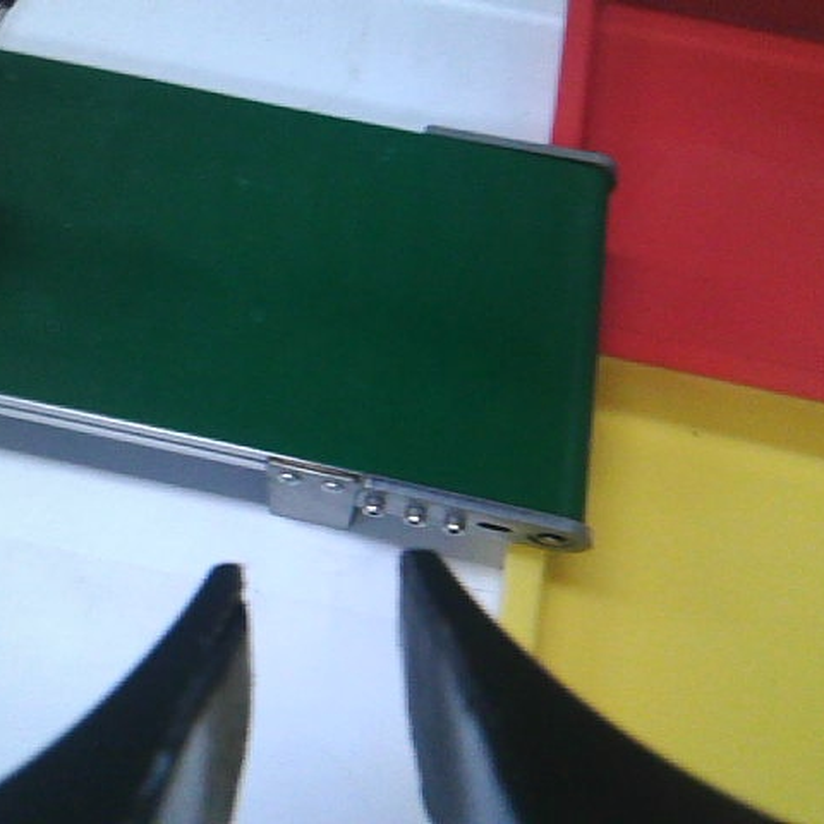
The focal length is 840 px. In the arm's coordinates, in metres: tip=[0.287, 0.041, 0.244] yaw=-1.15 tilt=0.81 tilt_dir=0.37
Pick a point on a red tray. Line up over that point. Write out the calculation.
Red tray: at (730, 110)
Spot straight below the gripper: (308, 736)
Gap right in the picture ≈ 0.222 m
Gap up in the picture ≈ 0.296 m
Picture right, in the arm's axes = (cos(yaw), sin(yaw)) = (cos(-1.15), sin(-1.15)) = (0.408, -0.913)
Picture up, in the arm's axes = (-sin(yaw), cos(yaw)) = (0.913, 0.408)
Move = gap right × picture right + gap up × picture up = 0.222 × (0.408, -0.913) + 0.296 × (0.913, 0.408) = (0.361, -0.082) m
Target = tip + move = (0.287, 0.041) + (0.361, -0.082) = (0.648, -0.041) m
Distance to move = √(0.361² + (-0.082)²) = 0.370 m
Already lined up (within 0.02 m)? 0.370 ≥ 0.02, so no
